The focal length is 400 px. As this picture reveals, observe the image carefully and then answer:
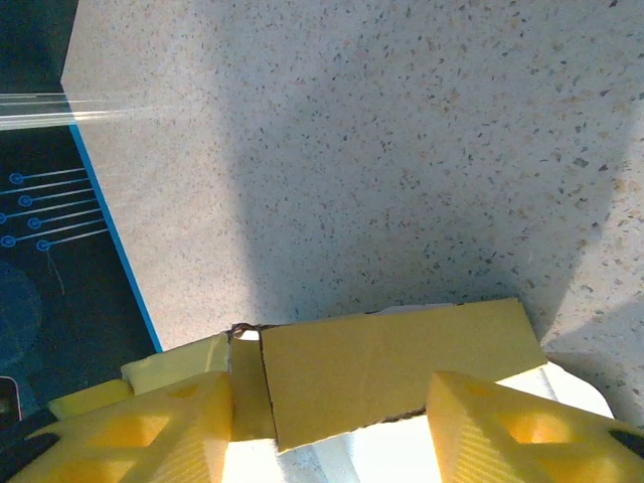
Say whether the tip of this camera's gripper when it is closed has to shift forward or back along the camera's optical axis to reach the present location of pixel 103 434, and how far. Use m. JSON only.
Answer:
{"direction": "back", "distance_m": 0.026}

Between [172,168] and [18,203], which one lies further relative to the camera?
[18,203]

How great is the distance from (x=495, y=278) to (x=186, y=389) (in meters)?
0.155

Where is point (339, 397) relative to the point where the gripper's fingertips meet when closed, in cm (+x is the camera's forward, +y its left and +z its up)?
(1.4, -0.3, -0.7)

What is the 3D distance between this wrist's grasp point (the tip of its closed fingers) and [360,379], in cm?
2.2

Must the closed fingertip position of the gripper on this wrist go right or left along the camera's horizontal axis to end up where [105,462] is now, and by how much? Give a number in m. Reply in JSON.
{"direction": "left", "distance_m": 0.034}

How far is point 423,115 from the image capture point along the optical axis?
0.628 ft

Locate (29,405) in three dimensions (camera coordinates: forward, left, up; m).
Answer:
(0.561, 0.423, -0.230)

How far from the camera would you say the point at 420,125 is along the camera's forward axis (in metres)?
0.194

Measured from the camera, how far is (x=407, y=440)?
0.859 feet

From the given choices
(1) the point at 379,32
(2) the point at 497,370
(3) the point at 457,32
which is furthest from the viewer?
(1) the point at 379,32

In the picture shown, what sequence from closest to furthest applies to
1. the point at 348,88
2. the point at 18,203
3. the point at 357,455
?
the point at 348,88, the point at 357,455, the point at 18,203

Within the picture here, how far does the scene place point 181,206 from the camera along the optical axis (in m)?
0.415

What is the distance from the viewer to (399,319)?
13.1 cm

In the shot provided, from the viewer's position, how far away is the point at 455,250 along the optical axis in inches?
7.87

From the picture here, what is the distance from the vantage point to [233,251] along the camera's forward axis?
14.28 inches

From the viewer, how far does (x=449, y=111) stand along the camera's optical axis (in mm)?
181

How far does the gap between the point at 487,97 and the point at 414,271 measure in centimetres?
9.7

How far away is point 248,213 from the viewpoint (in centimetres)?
32.8

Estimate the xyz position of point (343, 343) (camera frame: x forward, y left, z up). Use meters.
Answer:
(0.115, -0.006, -0.029)

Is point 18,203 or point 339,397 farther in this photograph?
point 18,203

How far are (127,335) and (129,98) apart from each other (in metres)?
0.405

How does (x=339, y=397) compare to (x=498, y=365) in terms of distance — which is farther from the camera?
(x=498, y=365)

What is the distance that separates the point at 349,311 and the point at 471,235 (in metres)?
0.109

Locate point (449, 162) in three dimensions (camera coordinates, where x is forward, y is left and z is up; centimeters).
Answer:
(18.9, -6.0, 4.0)

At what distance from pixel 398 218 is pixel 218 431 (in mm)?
160

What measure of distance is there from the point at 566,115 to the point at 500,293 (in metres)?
0.084
